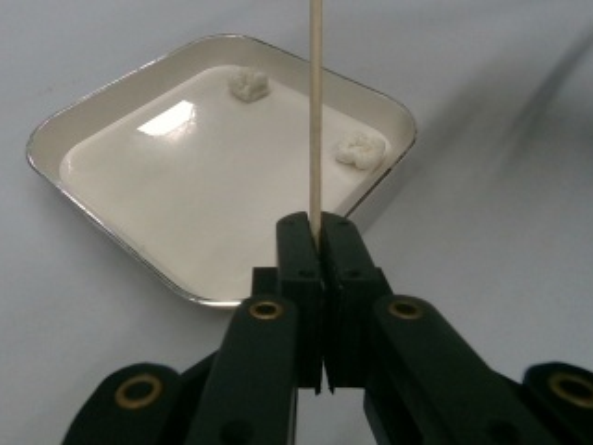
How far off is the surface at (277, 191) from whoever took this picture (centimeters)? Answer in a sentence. The camera is 19.4 cm from the surface at (277, 191).
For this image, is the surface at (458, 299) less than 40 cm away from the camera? yes
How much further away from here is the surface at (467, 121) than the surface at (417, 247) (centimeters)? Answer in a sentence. The surface at (467, 121) sits 5.8 cm further back.
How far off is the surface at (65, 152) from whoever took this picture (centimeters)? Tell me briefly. 19.9 cm.
